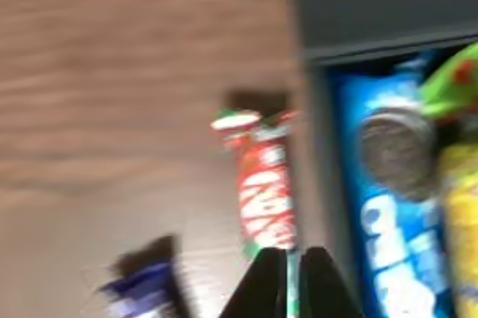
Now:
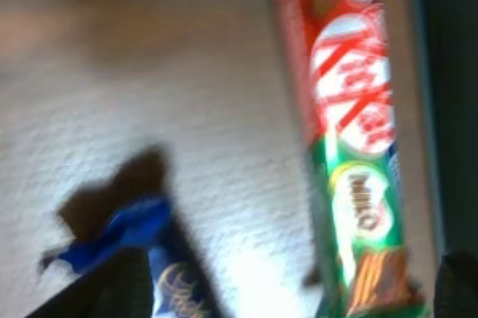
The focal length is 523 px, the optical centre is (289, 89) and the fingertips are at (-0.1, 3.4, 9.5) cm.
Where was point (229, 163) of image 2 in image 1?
[208, 251]
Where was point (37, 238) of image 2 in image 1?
[98, 279]
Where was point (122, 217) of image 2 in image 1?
[143, 272]
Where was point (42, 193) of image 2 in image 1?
[105, 254]
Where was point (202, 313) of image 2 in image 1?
out of view
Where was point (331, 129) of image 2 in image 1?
[252, 235]
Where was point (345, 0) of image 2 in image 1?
[263, 164]
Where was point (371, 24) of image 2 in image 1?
[278, 177]
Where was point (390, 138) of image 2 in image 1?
[292, 242]
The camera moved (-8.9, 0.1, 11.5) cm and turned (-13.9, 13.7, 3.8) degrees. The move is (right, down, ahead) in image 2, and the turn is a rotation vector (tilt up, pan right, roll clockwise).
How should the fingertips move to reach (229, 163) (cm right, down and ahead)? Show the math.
Match in image 1: (208, 251)
Lens distortion: small
Without the rotation = (208, 251) rotated by (13.9, -13.7, -3.8) degrees = (86, 134)
Shift in x = 86 − 229 = -143 px
Pixels from centre = 86 − 289 = -203 px
Depth = (focal length × move right − pixels from centre × move ahead) ÷ shift = (523 × (-8.9) − (-203) × 11.5) ÷ (-143) = (-4654.7 − (-2334.5)) ÷ (-143) = -2320.2 ÷ (-143) = 16.2 cm
Right of the camera = (x − centre x) × depth ÷ focal length = (229 − 289) × 16.2 ÷ 523 = -1.9 cm
Down from the camera = (y − centre y) × depth ÷ focal length = (163 − 89) × 16.2 ÷ 523 = 2.3 cm
Offset = (right, down, depth) − fingertips = (-1.9, 2.3, 16.2) − (-0.1, 3.4, 9.5) = (-1.8, -1.1, 6.7) cm
Between the fingers? no
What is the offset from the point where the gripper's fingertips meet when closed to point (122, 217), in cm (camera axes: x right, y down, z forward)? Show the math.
Match in image 1: (143, 272)
Lens distortion: small
Without the rotation = (143, 272) rotated by (13.9, -13.7, -3.8) degrees = (18, 162)
Shift in x = 18 − 122 = -104 px
Pixels from centre = 18 − 289 = -271 px
Depth = (focal length × move right − pixels from centre × move ahead) ÷ shift = (523 × (-8.9) − (-271) × 11.5) ÷ (-104) = (-4654.7 − (-3116.5)) ÷ (-104) = -1538.2 ÷ (-104) = 14.8 cm
Right of the camera = (x − centre x) × depth ÷ focal length = (122 − 289) × 14.8 ÷ 523 = -4.7 cm
Down from the camera = (y − centre y) × depth ÷ focal length = (217 − 89) × 14.8 ÷ 523 = 3.6 cm
Offset = (right, down, depth) − fingertips = (-4.7, 3.6, 14.8) − (-0.1, 3.4, 9.5) = (-4.6, 0.2, 5.3) cm
Between the fingers? no
